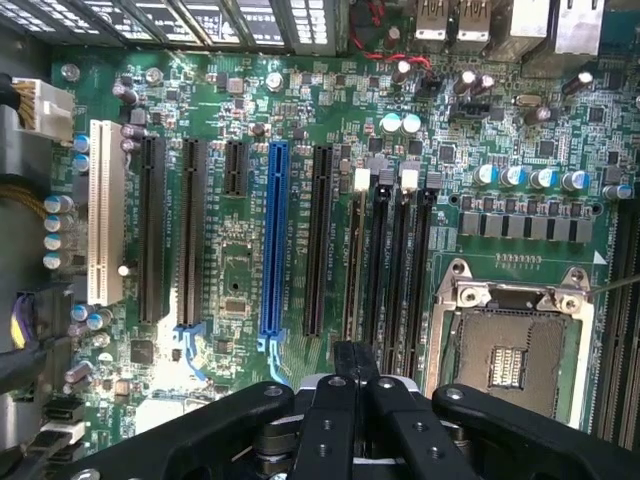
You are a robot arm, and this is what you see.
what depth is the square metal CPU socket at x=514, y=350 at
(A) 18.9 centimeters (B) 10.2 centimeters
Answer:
A
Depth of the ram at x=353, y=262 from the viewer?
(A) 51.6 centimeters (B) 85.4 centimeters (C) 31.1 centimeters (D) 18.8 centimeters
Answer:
D
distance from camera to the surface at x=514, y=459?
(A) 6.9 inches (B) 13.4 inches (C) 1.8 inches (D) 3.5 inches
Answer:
D
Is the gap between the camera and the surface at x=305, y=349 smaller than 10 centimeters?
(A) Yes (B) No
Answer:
B
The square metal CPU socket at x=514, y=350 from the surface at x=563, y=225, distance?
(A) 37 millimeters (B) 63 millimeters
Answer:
B
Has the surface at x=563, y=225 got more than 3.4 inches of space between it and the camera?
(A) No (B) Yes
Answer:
B
